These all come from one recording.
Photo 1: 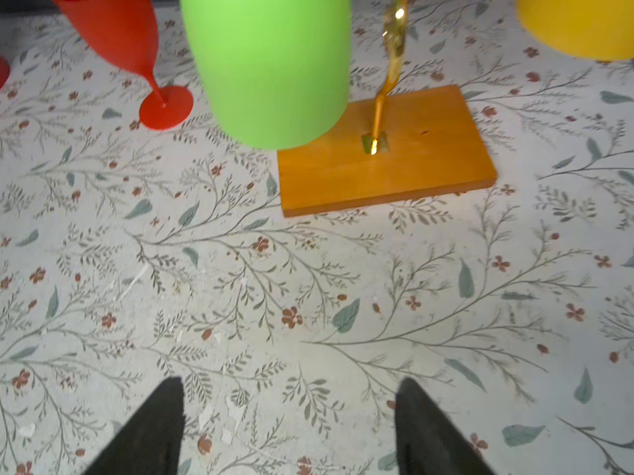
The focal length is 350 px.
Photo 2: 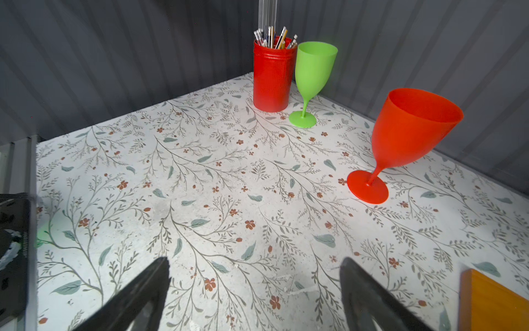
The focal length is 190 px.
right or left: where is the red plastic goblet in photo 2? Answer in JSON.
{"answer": "right"}

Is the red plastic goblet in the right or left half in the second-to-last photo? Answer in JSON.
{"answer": "left"}

